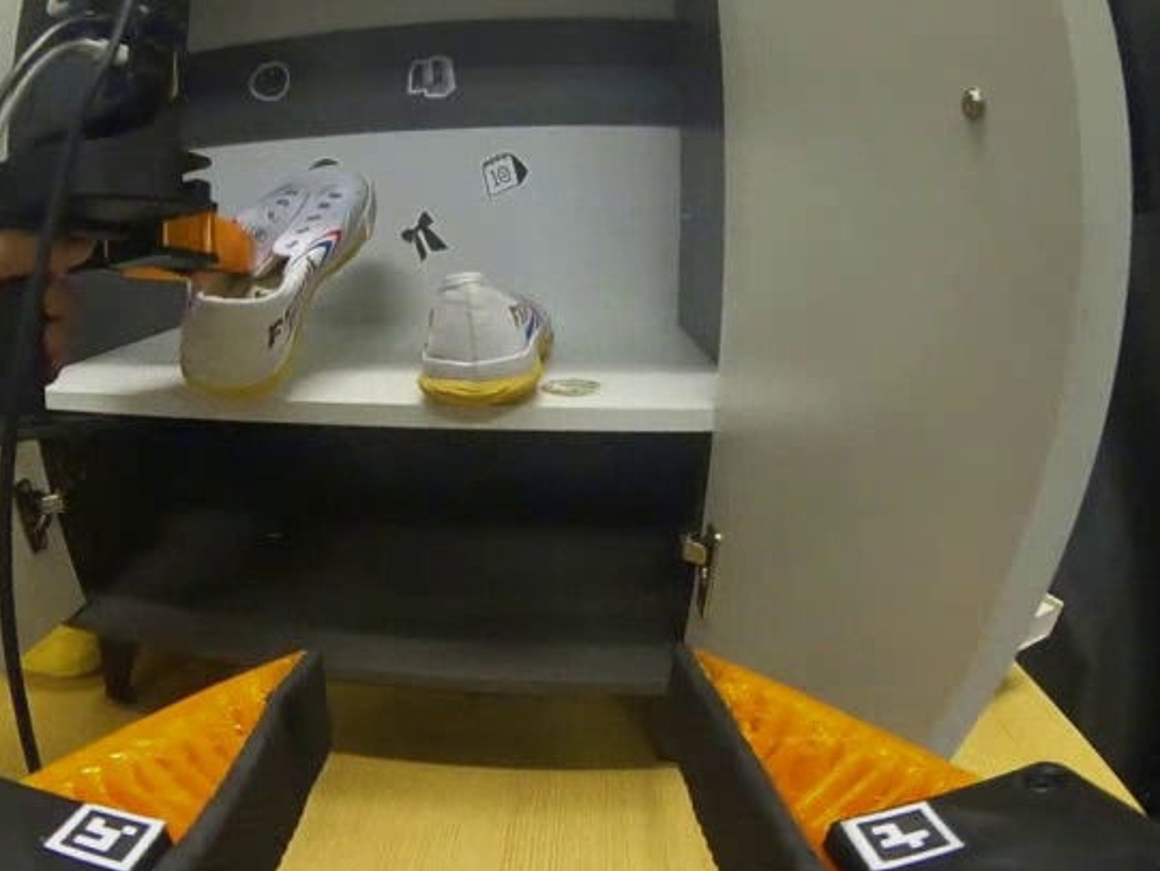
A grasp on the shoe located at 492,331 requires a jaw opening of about 7 centimetres.
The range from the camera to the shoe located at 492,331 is 37 centimetres.
